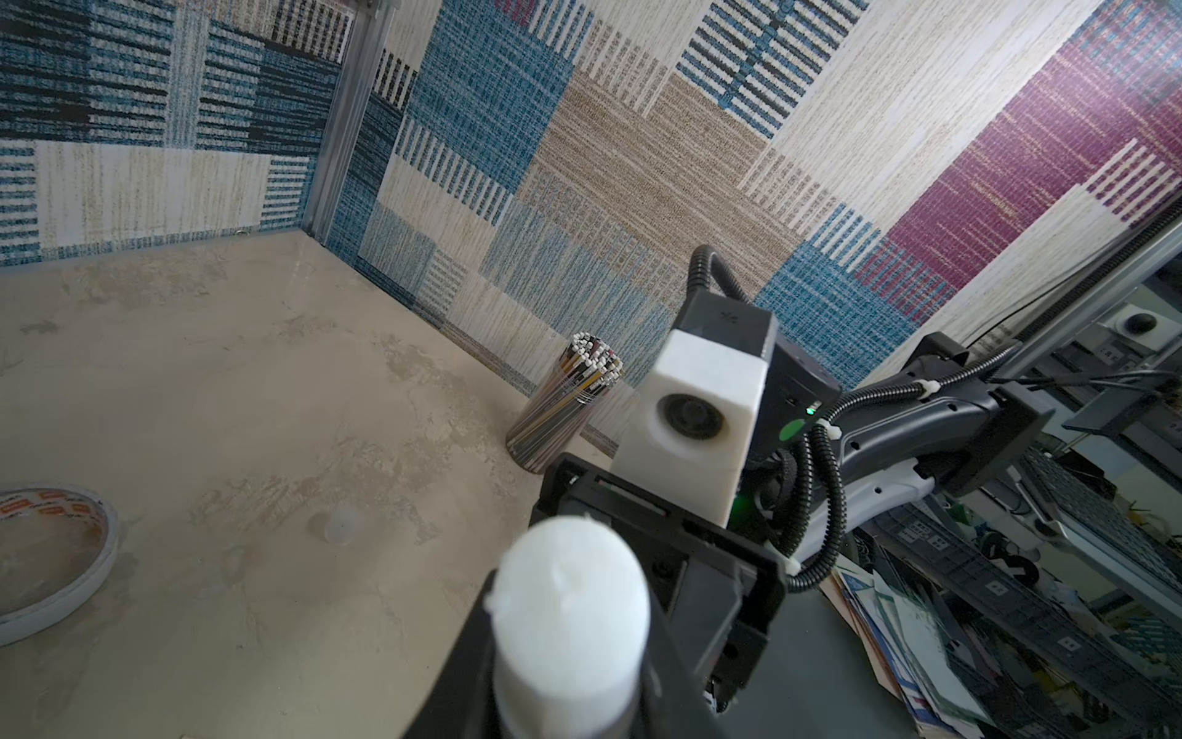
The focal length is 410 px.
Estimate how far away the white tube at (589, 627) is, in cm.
6.3
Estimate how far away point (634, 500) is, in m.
0.170
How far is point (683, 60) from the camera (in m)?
0.552
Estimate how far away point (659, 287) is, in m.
0.667
